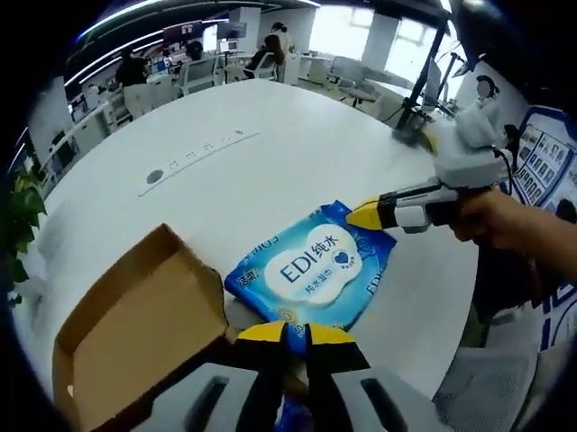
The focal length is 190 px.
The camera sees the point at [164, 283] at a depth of 156 millimetres.
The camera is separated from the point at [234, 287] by 166 millimetres.
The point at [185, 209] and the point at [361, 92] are 2662 millimetres apart.
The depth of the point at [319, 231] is 213 millimetres.
